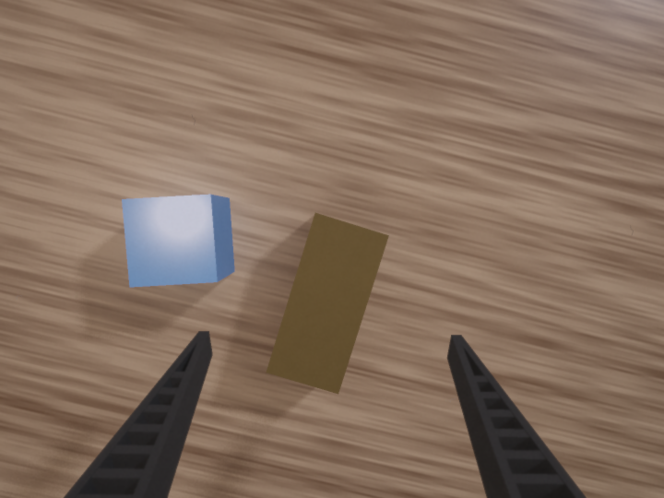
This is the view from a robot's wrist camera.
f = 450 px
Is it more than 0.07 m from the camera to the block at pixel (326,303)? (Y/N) Y
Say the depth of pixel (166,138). 19.0 cm
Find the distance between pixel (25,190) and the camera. 19.1 cm
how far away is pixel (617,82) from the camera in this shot 19.1 cm
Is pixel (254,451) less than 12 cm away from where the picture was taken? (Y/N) N
